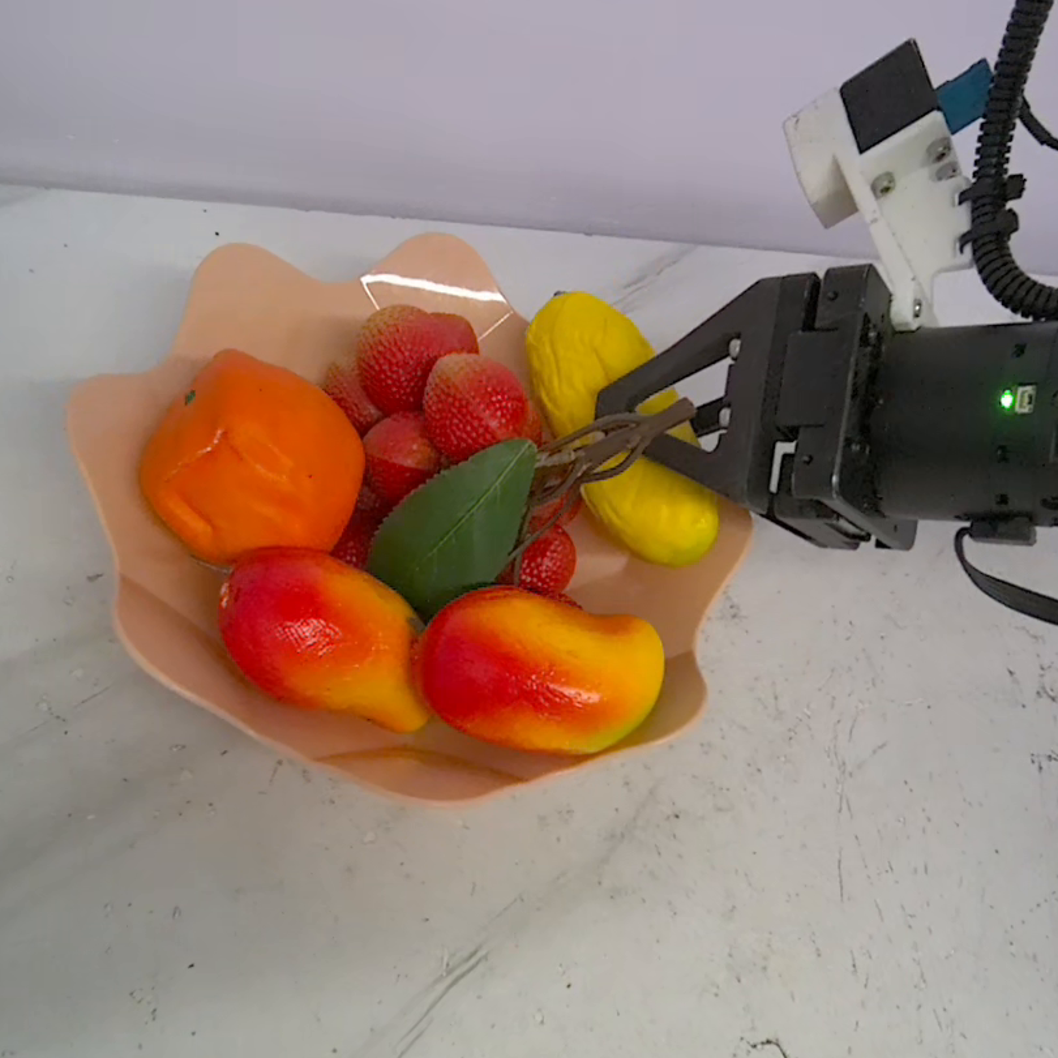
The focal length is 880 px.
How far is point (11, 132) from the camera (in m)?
0.455
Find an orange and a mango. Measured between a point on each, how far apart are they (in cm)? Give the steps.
Orange: pixel (256, 452), depth ≈ 28.9 cm
Mango: pixel (543, 675), depth ≈ 27.6 cm
Difference in the image plane ≈ 11.6 cm
Depth difference = 28.9 - 27.6 = 1.3 cm
Straight-line distance = √(difference in the image plane² + depth difference²) = √(11.6² + 1.3²) = 11.7 cm
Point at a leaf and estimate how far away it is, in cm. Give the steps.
Location: (446, 539)
Opposite edges: (399, 591), (535, 454)
Apparent span = √((535 - 399)² + (591 - 454)²) = 193 px
Physical span ≈ 6.4 cm
Depth = focal length · physical span / apparent span = 880 · 6.4 / 193 = 29.2 cm
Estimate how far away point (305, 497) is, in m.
0.298
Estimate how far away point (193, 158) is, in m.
0.488
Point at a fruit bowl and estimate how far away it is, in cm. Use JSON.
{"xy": [256, 305], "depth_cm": 36.4}
